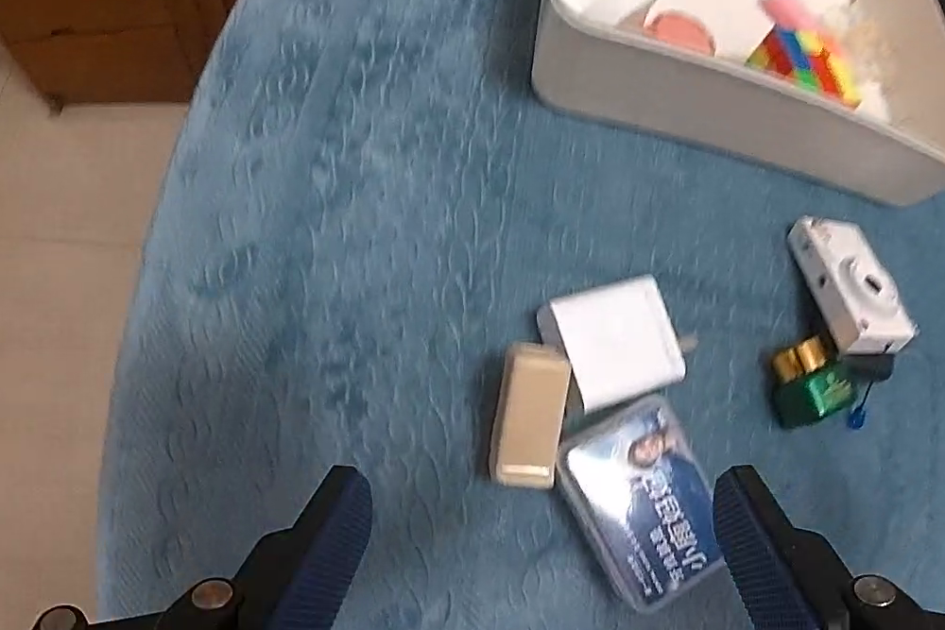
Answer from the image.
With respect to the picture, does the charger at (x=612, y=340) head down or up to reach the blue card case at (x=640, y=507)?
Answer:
Down
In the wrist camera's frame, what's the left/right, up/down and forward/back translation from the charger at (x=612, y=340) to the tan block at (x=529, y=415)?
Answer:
Left by 3.7 centimeters, down by 3.0 centimeters, back by 2.6 centimeters
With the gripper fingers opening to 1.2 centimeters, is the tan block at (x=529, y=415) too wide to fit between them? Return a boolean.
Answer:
True
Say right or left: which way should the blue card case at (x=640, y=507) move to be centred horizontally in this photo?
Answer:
Left
